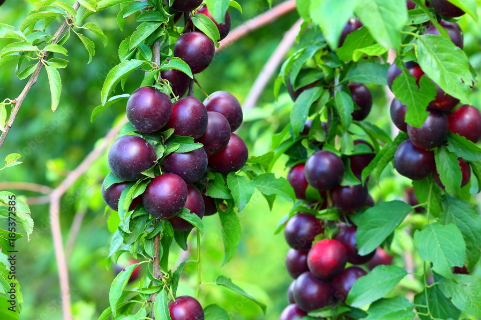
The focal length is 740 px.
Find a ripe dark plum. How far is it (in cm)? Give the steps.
Pixel: (130, 157)
Edges: (110, 167), (152, 147)
Size in the image = √((152 - 110)² + (167 - 147)²) = 47 px
Real size ≈ 3.1 cm
Distance from the camera = focal length × real size / size in the image = 740 × 3.1 / 47 = 48.8 cm
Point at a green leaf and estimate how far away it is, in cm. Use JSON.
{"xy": [335, 6], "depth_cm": 40.9}
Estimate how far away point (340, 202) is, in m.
0.602
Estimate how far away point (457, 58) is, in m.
0.478
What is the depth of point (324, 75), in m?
0.616
